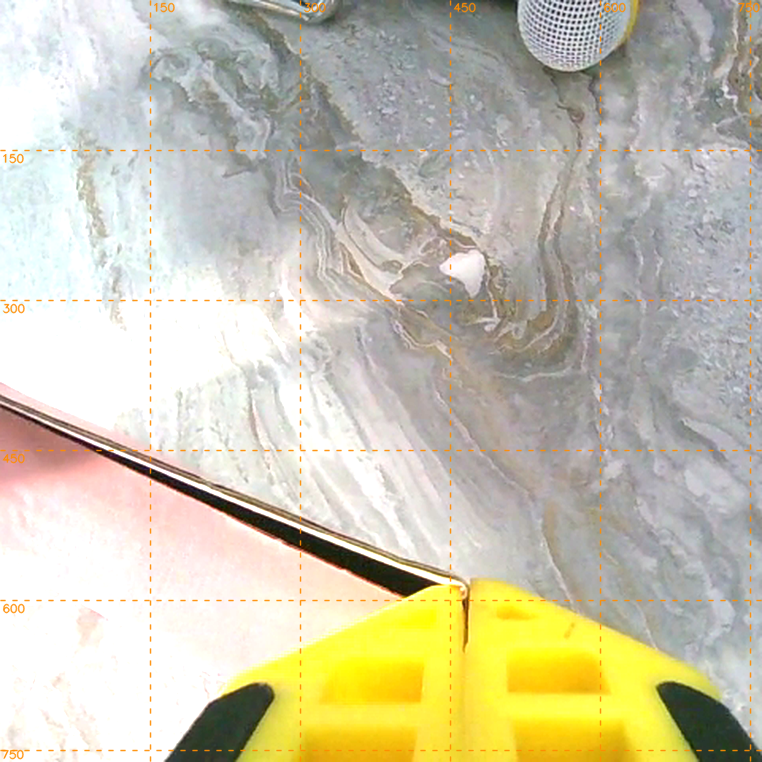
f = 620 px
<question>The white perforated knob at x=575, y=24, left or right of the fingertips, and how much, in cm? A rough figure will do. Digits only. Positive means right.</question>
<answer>5</answer>
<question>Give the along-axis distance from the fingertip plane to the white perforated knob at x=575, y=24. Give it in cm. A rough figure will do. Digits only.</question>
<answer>22</answer>
